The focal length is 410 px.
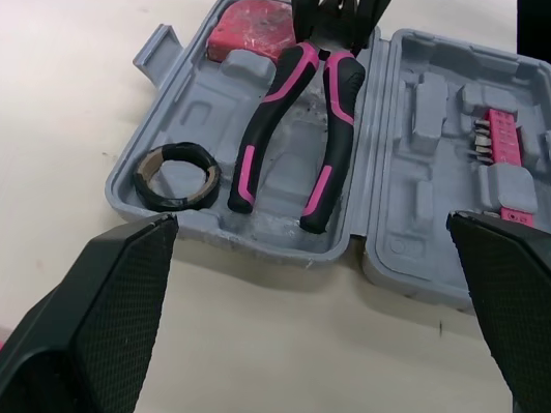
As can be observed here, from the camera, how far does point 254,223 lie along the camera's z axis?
20.5cm

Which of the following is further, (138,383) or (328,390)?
(328,390)

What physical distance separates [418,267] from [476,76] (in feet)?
0.555

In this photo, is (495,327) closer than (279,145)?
Yes

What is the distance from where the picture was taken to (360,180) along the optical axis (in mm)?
211

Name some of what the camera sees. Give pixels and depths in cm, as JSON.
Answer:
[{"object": "black-and-pink-handled pliers", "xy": [332, 141], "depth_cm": 20.1}]

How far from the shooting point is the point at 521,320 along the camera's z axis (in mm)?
72

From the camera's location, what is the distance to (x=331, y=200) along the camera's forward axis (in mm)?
190

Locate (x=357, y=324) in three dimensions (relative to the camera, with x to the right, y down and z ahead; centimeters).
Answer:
(3.9, 5.6, 19.4)

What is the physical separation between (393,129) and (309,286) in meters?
0.103

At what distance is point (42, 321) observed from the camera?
0.060 meters

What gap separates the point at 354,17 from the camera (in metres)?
0.223

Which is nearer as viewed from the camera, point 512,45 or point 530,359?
point 530,359

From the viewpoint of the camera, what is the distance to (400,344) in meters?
0.190

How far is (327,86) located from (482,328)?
156 millimetres

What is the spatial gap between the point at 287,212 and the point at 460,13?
272 mm

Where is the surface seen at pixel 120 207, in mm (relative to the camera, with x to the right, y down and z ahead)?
(-73, 0, 192)

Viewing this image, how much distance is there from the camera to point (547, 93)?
0.854 feet
